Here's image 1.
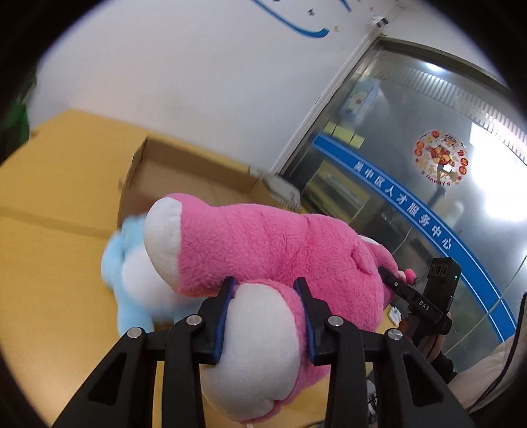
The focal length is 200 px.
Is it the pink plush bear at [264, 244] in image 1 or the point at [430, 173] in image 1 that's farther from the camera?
the point at [430, 173] in image 1

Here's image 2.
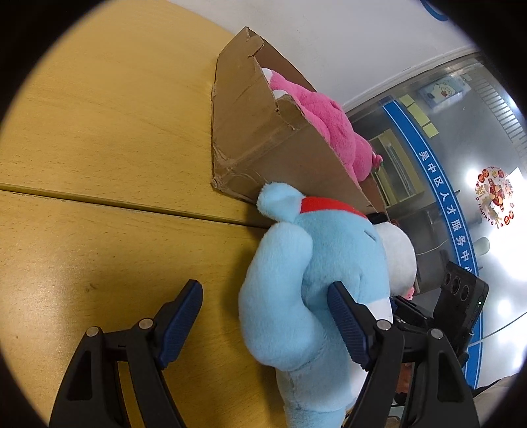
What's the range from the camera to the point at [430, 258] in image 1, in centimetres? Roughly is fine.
~66 cm

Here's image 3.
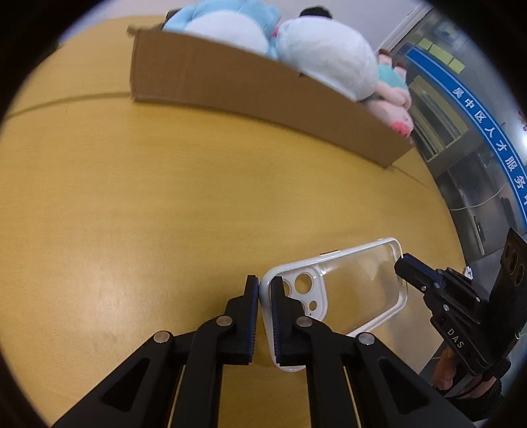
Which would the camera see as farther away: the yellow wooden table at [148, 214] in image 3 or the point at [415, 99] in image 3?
the point at [415, 99] in image 3

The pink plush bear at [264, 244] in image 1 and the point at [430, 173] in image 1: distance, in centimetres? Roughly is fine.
~98 cm

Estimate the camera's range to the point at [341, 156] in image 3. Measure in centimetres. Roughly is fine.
~27 cm

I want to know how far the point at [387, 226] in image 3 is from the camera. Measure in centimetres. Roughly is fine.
~25 cm

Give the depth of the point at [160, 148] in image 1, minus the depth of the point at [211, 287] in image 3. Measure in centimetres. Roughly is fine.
41 cm

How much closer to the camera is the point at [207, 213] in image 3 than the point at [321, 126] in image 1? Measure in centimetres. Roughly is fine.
103 cm

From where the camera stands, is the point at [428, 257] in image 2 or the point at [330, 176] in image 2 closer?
the point at [330, 176] in image 2

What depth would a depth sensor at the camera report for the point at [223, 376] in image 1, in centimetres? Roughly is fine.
~7 cm

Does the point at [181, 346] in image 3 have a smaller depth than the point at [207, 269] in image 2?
yes

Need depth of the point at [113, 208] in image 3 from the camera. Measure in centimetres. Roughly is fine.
~12 cm

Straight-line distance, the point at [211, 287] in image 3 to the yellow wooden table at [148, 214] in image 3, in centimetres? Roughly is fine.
~7 cm

